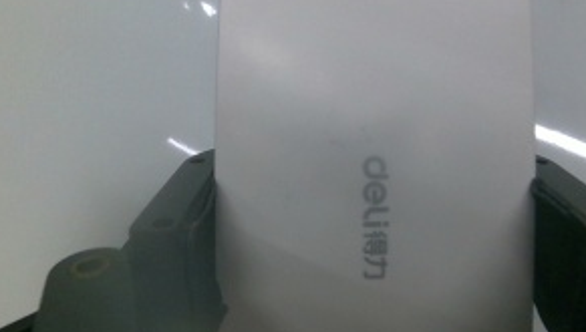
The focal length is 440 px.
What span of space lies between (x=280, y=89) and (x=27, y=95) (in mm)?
144

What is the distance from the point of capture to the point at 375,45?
0.08 m

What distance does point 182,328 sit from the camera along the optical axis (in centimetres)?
7.6

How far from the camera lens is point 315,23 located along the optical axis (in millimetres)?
83

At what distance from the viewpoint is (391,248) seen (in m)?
0.08

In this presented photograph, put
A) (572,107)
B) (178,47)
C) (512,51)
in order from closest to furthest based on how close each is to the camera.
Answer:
(512,51) → (572,107) → (178,47)

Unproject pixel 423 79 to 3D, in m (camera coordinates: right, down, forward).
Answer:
(0.025, -0.016, 0.080)

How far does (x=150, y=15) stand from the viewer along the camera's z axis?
171mm

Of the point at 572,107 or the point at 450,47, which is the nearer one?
the point at 450,47

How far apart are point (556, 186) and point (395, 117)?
33 mm

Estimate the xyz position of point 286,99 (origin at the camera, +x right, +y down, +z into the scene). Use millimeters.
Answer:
(-1, -13, 83)

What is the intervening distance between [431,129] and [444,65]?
0.01m

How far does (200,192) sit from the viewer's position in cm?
8.2

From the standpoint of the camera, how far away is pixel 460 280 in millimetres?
81

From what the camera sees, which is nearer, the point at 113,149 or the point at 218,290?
the point at 218,290

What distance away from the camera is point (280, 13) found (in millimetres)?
83

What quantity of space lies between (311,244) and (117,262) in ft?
0.11

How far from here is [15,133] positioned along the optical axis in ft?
0.59

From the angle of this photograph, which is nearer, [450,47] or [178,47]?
[450,47]

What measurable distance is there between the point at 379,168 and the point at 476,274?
0.03 metres

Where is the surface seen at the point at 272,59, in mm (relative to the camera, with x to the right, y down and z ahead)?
(-4, -20, 83)

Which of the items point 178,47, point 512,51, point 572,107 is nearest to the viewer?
point 512,51
